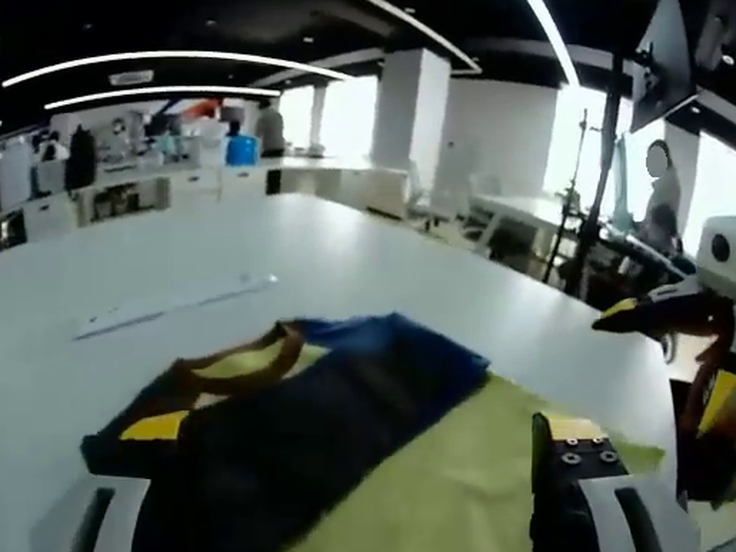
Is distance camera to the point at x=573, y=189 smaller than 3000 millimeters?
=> Yes
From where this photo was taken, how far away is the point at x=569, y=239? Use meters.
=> Around 1.486 meters
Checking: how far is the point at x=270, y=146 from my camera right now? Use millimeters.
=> Around 3926 millimeters
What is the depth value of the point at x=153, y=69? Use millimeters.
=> Around 3445 millimeters
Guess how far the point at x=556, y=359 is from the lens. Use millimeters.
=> Around 319 millimeters
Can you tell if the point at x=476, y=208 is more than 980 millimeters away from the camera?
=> Yes
